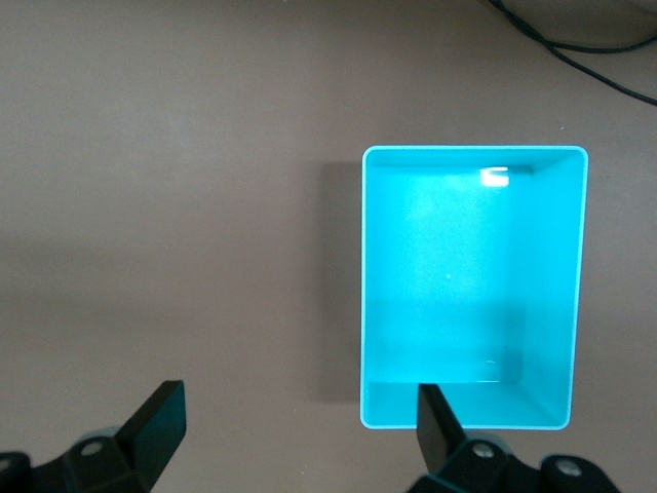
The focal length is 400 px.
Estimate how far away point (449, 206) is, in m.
0.527
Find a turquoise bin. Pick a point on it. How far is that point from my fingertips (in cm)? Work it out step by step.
Where the fingertips would meet: at (304, 392), depth ≈ 16.4 cm
Turquoise bin: at (473, 228), depth ≈ 52.9 cm
Forward = object depth − fingertip depth = 52.9 − 16.4 = 36.5 cm
Right of the fingertips ≈ 20.1 cm
Down from the fingertips ≈ -8.6 cm
Distance = √(forward² + right² + down²) = √(36.5² + 20.1² + (-8.6)²) = 42.5 cm
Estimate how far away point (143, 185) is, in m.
0.536
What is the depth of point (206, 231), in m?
0.540
